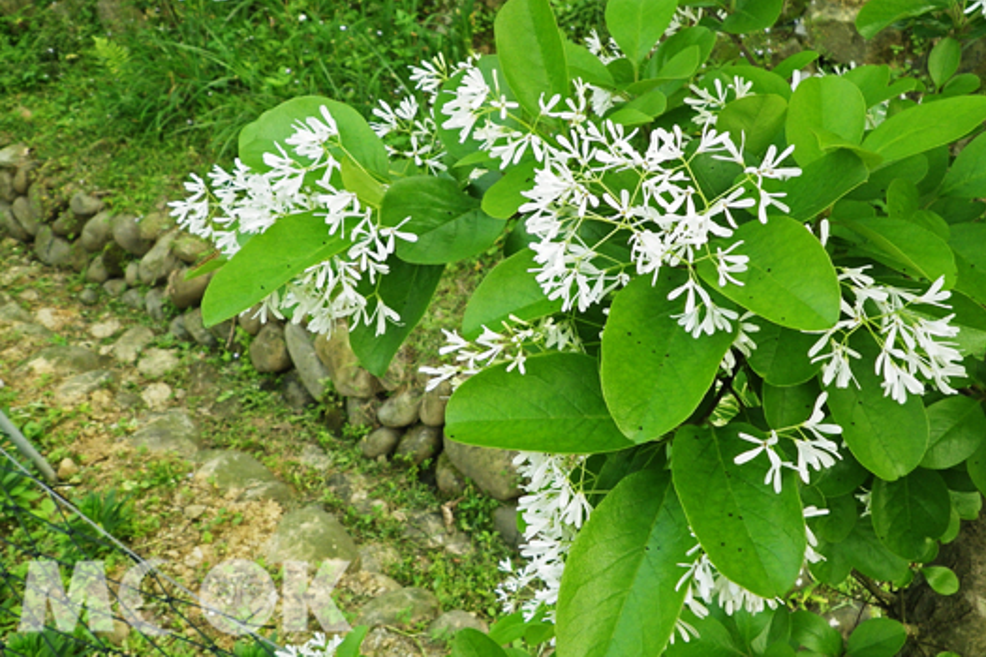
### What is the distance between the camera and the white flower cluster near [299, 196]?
Close to 45.4 cm.

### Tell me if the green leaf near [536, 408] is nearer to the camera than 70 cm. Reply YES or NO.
YES

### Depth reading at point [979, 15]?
I'd say 60.5 cm.

